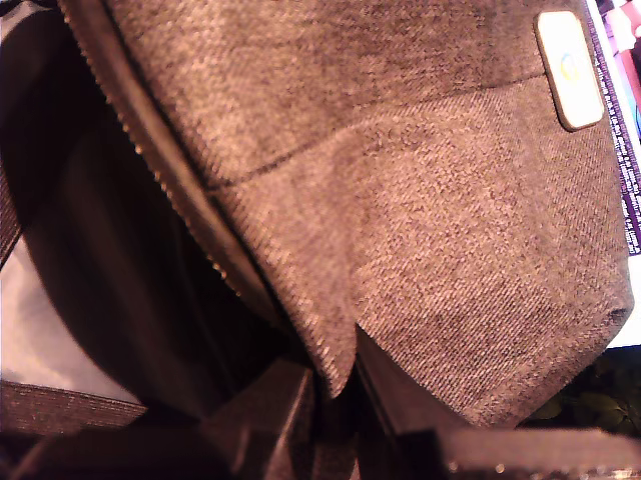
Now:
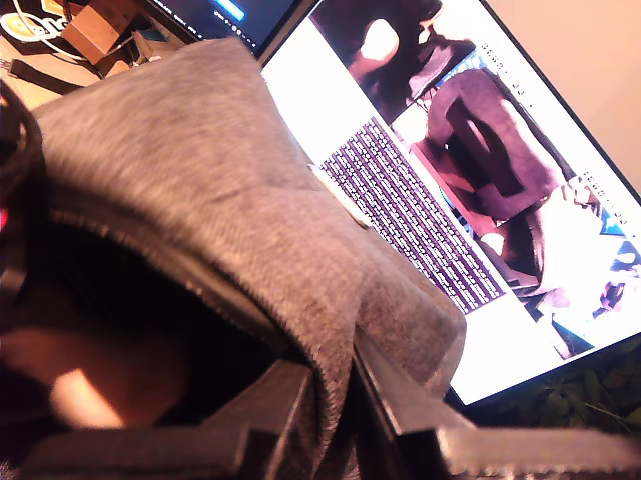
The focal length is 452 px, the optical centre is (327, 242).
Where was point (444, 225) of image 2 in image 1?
[622, 155]
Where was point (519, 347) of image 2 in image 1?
out of view
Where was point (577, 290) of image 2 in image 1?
out of view
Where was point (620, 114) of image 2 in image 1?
out of view
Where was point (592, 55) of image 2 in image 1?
out of view
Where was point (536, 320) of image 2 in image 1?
out of view
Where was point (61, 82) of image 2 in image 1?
out of view
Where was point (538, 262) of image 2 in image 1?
out of view
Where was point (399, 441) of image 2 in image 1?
on the gripper
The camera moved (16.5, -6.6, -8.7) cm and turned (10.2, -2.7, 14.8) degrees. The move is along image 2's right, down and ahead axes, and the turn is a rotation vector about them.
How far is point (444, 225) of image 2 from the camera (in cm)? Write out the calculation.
In image 1: (622, 155)
Lens distortion: small
Corrected for the turn = (622, 155) rotated by (-10.2, 2.7, -14.8) degrees = (621, 160)
Shift in x = 621 - 444 = 177 px
Pixels from centre = 621 - 327 = 294 px
Depth = (focal length * move right - pixels from centre * move ahead) / shift = (452 * 16.5 - 294 * (-8.7)) / 177 = (7458 - (-2557.8)) / 177 = 10015.8 / 177 = 56.6 cm
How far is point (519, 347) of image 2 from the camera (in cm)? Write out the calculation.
In image 1: out of view, so can't triangulate
Depth by eye ≈ 56.3 cm
